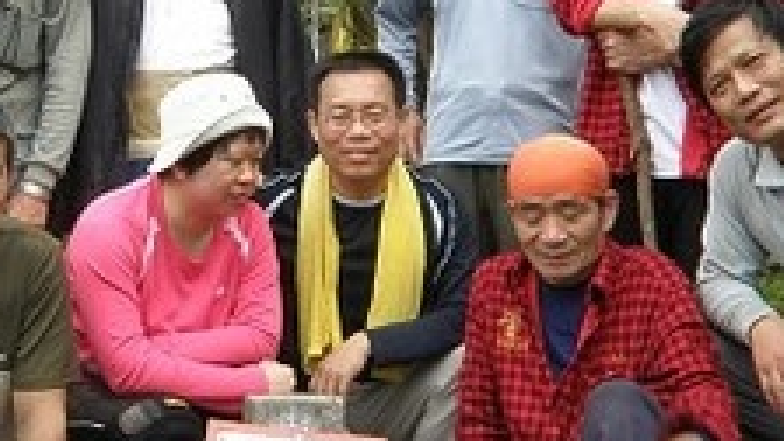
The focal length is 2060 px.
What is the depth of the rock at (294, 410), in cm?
473.0
